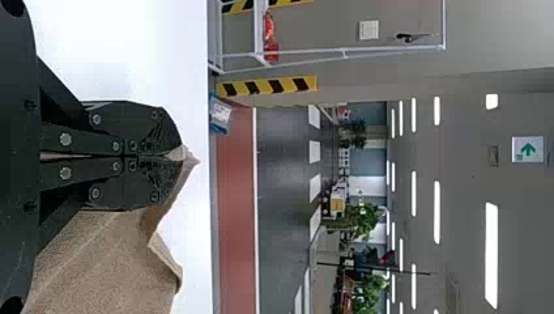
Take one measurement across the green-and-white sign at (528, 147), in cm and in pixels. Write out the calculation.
True span ~ 21.7 cm
Edge pixels: (528, 136), (528, 161)
Span in pixels = 161 - 136 = 25 px
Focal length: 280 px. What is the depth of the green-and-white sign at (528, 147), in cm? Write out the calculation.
Distance from the camera = focal length * true span / span in pixels = 280 * 21.7 / 25 = 243.0 cm
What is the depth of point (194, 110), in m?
0.506
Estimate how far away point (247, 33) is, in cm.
214.3
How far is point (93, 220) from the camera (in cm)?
27.9
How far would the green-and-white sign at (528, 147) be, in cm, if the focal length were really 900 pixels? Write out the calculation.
Distance from the camera = focal length * true span / span in pixels = 900 * 21.7 / 25 = 781.2 cm
